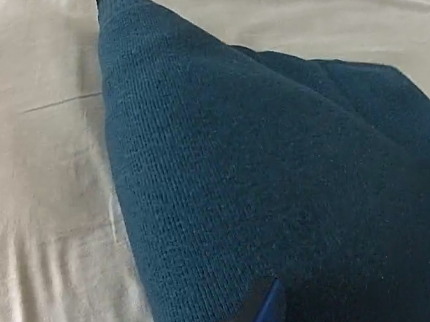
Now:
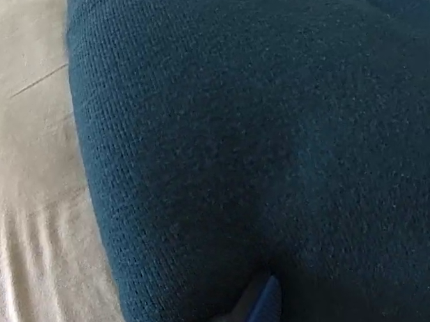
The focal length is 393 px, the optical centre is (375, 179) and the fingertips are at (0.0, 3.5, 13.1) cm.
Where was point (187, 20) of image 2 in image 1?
[229, 102]
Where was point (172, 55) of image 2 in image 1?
[218, 129]
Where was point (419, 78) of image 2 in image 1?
[395, 187]
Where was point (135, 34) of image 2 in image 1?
[186, 102]
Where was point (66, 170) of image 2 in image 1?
[77, 207]
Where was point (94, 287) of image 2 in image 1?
[102, 321]
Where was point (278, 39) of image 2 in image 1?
[299, 137]
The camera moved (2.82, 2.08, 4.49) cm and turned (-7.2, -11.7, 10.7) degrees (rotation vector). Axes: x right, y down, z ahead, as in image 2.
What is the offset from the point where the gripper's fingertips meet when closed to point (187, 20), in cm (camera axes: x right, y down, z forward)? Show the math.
In image 1: (229, 102)
Lens distortion: too large to triangulate
Depth ≈ 12.7 cm
Right of the camera ≈ -7.1 cm
Down from the camera ≈ -6.0 cm
Offset = (right, down, depth) - fingertips = (-7.1, -6.0, 12.7) - (0.0, 3.5, 13.1) = (-7.1, -9.5, -0.4) cm
Between the fingers? no
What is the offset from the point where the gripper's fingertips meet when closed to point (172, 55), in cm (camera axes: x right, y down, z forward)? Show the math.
In image 1: (218, 129)
Lens distortion: too large to triangulate
Depth ≈ 11.9 cm
Right of the camera ≈ -7.1 cm
Down from the camera ≈ -4.4 cm
Offset = (right, down, depth) - fingertips = (-7.1, -4.4, 11.9) - (0.0, 3.5, 13.1) = (-7.1, -7.9, -1.2) cm
Between the fingers? no
